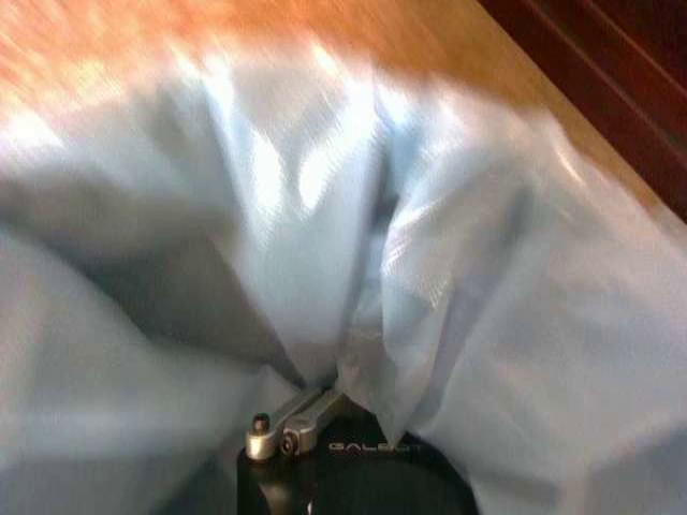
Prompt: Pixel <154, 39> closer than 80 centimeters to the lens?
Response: yep

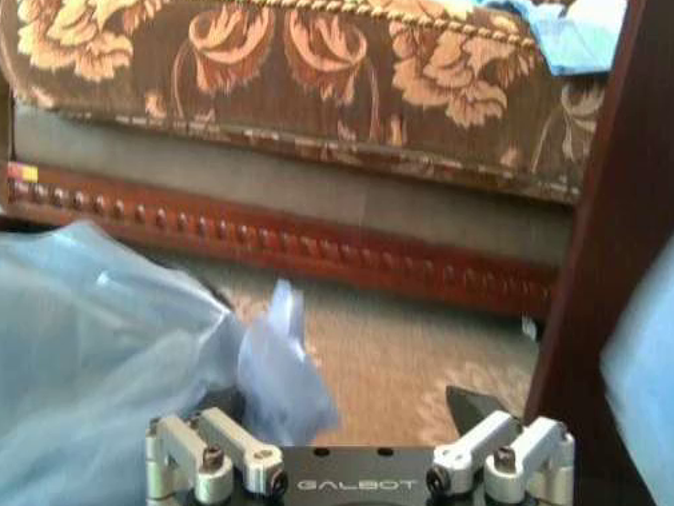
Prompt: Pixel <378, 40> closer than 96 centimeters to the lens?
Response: yep

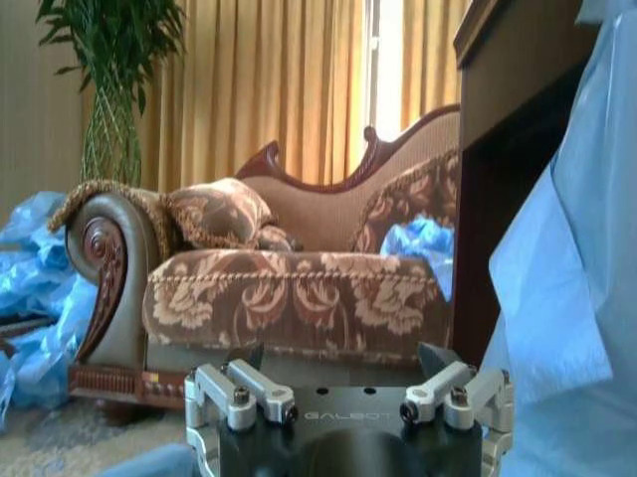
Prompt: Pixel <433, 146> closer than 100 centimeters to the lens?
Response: nope

